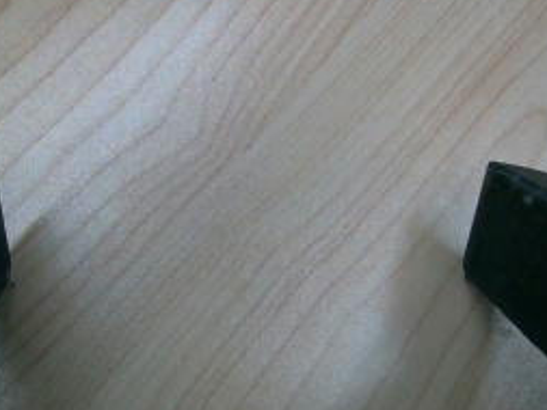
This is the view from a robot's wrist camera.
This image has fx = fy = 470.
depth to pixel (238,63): 113 millimeters
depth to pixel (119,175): 99 millimeters
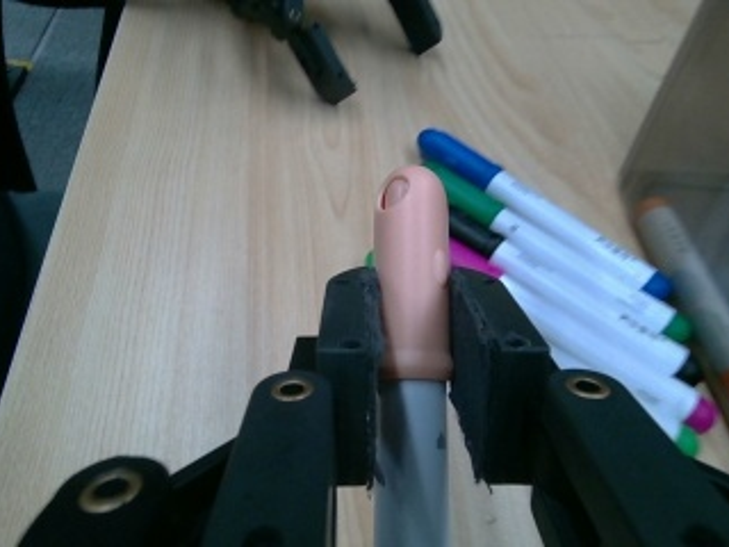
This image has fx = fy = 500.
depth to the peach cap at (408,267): 99 millimeters
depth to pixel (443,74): 309 millimeters
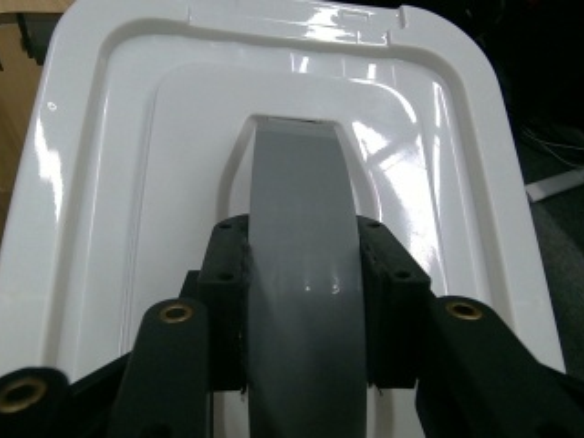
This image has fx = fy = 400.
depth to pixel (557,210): 1510 millimeters
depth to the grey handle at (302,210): 92 millimeters
